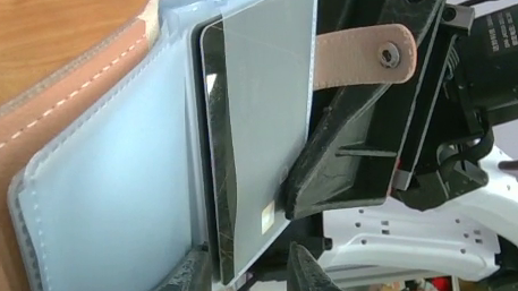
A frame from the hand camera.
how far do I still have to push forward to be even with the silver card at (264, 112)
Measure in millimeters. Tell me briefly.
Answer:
Estimated 29 mm.
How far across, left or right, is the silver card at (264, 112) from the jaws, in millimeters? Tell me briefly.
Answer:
4 mm to the right, approximately.
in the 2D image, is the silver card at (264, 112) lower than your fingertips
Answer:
No.
